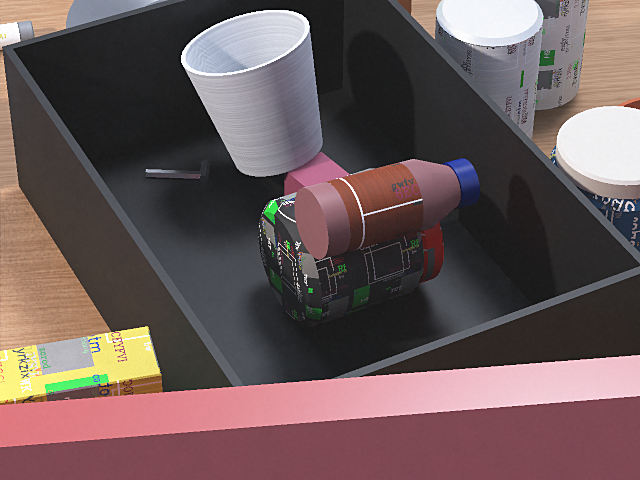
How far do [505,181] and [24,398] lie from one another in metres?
0.41

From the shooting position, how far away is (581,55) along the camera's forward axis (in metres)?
1.46

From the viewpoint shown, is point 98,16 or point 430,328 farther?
point 98,16

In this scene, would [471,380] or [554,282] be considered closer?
[471,380]

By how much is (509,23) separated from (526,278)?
183 mm

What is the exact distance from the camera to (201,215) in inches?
54.23

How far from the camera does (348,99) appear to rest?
147.8 centimetres

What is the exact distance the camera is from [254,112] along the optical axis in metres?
1.33

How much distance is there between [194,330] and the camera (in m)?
1.12

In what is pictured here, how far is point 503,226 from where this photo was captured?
51.75 inches

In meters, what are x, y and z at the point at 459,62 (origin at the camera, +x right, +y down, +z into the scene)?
(0.096, -0.122, 1.371)

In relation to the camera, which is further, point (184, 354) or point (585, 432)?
point (184, 354)

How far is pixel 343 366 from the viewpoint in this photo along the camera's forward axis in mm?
1267

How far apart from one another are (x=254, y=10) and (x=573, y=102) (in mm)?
254

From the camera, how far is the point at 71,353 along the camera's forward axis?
1.02 meters

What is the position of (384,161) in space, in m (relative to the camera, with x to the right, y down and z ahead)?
(0.046, -0.056, 1.423)

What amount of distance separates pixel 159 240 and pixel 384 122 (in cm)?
19.5
